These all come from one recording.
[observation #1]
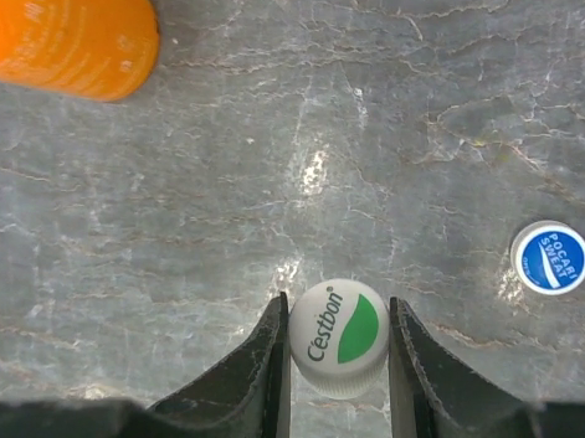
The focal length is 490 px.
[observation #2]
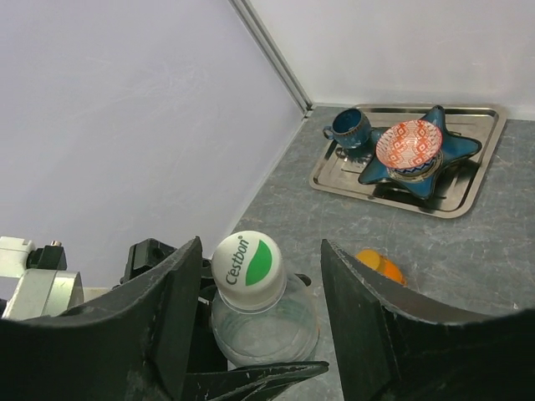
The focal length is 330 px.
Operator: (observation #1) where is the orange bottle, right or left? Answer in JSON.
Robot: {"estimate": "left"}
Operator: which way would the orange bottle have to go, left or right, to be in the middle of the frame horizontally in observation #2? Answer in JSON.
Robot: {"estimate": "left"}
